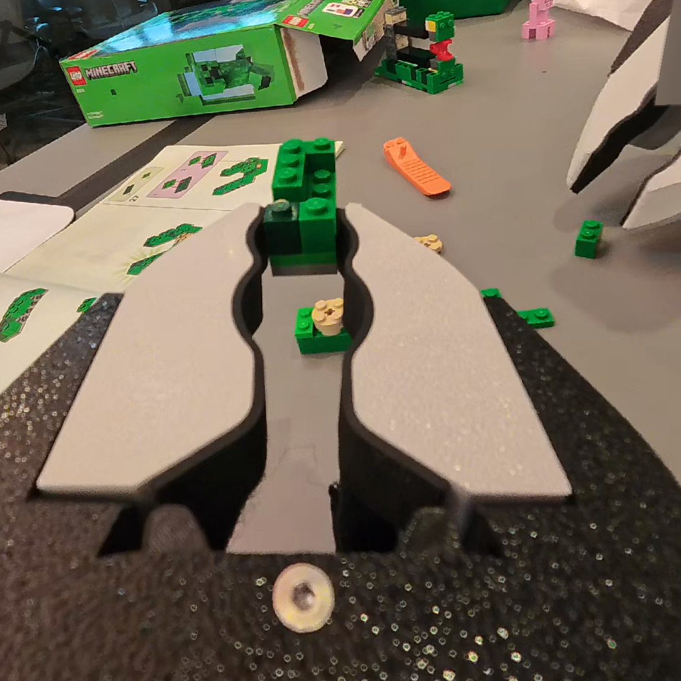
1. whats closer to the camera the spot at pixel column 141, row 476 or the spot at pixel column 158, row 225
spot at pixel column 141, row 476
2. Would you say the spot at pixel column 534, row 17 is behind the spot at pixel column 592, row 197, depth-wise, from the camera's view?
yes
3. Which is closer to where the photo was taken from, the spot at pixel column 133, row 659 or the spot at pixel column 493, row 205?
spot at pixel column 133, row 659
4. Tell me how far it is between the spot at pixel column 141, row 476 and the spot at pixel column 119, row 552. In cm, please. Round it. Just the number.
1
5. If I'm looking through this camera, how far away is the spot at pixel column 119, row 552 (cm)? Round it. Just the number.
7
